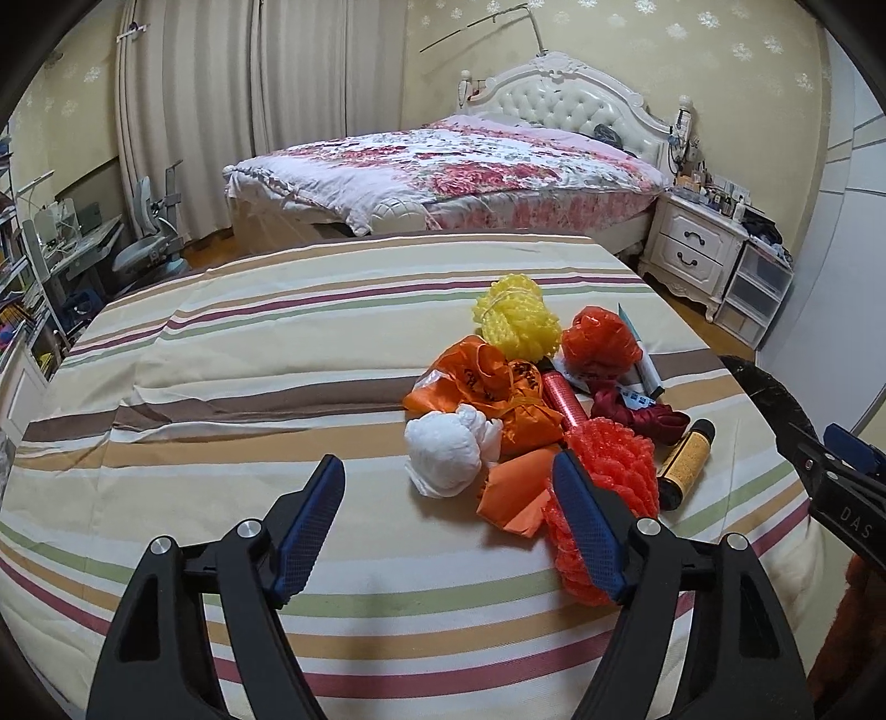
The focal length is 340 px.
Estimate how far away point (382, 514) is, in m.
0.159
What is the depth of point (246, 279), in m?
0.333
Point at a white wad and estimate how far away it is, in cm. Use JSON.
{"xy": [443, 454], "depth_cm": 14.9}
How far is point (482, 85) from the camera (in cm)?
204.5
